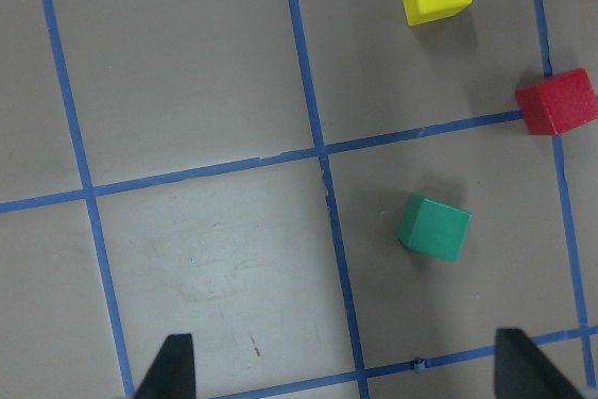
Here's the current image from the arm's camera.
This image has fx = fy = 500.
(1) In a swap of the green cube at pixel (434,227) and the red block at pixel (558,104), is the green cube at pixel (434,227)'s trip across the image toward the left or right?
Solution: Right.
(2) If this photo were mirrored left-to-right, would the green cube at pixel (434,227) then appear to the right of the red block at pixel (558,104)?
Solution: Yes.
